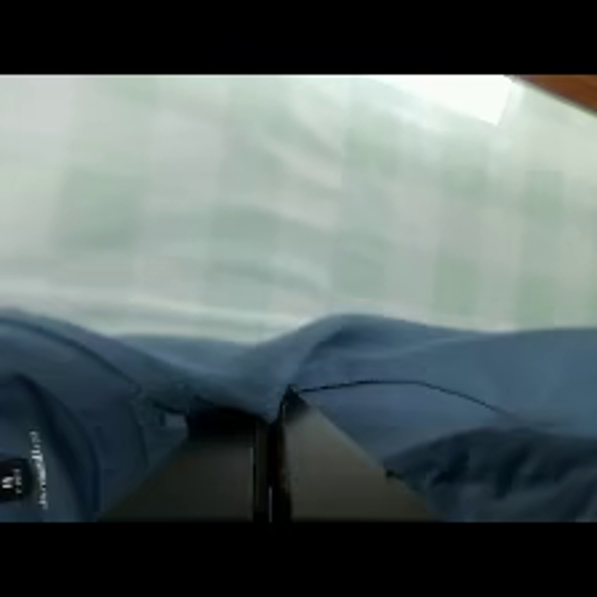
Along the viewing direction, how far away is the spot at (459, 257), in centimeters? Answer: 42.3 centimeters
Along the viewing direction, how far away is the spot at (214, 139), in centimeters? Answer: 34.3 centimeters
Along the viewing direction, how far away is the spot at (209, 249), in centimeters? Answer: 33.8 centimeters
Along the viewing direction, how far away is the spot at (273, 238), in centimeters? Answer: 35.7 centimeters
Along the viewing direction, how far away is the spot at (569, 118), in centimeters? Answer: 48.3 centimeters
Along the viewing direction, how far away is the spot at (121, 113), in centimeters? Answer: 32.0 centimeters
